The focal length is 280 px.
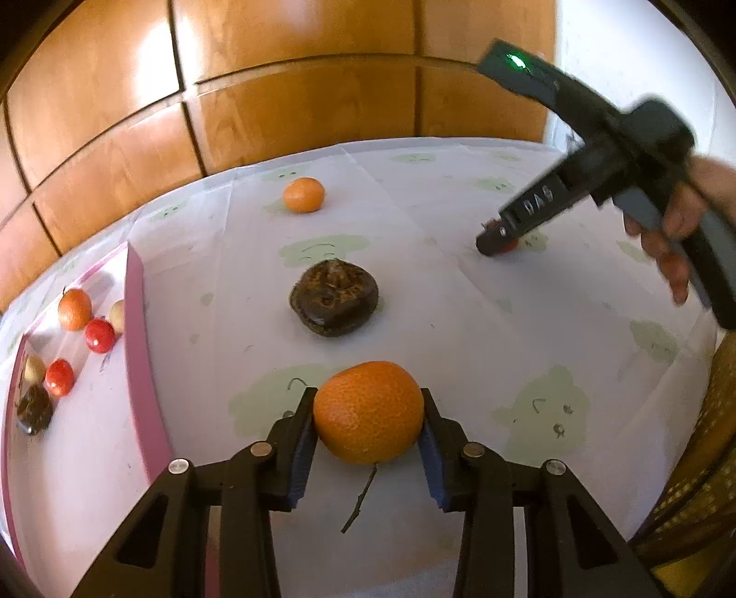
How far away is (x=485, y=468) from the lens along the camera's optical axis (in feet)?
0.215

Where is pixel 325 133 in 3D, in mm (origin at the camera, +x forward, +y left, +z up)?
(395, 67, 315)

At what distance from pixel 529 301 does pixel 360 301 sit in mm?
117

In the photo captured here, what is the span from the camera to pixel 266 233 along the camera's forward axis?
228mm

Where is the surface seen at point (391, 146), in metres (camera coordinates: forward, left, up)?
(0.381, -0.040, 0.273)

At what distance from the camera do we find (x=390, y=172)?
30.8cm

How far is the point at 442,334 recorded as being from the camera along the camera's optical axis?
0.506ft

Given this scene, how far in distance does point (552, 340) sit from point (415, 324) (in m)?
0.089

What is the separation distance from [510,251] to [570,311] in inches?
2.79

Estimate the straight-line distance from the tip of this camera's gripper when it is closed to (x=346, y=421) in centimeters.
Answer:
4.1

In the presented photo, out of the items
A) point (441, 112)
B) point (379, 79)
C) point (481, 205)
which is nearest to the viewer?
point (481, 205)

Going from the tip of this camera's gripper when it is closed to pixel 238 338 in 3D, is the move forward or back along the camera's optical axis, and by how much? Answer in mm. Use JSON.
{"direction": "forward", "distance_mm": 25}

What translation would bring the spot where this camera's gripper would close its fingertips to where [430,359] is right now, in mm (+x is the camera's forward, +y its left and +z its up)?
(14, -34, 15)

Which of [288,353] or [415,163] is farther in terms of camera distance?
[415,163]

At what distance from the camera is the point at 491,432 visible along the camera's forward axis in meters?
0.116

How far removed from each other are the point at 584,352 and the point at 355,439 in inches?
6.03

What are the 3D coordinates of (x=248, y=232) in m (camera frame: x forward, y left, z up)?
(0.231, 0.106, 0.081)

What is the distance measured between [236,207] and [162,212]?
0.455 ft

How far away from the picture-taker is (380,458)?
9.2 centimetres

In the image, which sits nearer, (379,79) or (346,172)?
(346,172)

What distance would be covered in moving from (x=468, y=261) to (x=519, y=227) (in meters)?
0.067

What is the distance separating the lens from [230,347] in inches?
5.95

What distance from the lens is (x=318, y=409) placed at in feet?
0.323

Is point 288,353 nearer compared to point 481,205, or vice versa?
point 288,353

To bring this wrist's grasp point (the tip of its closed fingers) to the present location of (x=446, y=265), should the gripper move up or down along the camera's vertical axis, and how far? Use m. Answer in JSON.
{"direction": "up", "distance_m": 0.074}

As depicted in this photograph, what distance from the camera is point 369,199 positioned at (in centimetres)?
26.2

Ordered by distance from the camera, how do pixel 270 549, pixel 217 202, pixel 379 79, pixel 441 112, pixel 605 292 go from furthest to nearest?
pixel 441 112, pixel 379 79, pixel 217 202, pixel 605 292, pixel 270 549
